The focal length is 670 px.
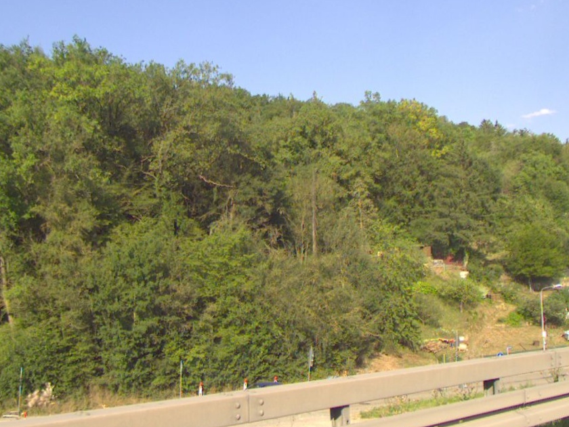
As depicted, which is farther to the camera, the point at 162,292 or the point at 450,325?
the point at 450,325

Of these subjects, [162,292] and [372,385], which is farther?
[372,385]

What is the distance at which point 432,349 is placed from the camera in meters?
65.8

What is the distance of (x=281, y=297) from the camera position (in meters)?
48.1

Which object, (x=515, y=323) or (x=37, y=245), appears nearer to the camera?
(x=37, y=245)

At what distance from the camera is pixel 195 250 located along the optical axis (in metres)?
49.1

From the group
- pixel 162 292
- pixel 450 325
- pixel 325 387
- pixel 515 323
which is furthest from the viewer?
pixel 515 323

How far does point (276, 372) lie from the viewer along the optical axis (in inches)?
1940

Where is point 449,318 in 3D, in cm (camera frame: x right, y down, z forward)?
(1815, 1127, 7667)

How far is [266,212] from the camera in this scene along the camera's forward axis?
71860mm

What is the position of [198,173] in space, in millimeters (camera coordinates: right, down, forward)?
(-8018, -3546, 62113)

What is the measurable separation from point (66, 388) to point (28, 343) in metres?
3.90

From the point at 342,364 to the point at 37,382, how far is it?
24.2 meters

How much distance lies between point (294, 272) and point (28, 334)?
18.8 meters

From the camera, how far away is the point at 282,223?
7109 cm

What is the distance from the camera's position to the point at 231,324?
4765 centimetres

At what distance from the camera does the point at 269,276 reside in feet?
164

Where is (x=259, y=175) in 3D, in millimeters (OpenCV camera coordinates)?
(-2416, -3333, 63558)

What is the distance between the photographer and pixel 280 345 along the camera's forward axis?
50145 millimetres

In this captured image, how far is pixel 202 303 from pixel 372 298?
14.6 m

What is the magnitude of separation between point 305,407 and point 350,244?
20.5 meters

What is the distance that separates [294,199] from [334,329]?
2229cm

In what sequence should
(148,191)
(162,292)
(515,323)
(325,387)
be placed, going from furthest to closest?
(515,323), (148,191), (325,387), (162,292)
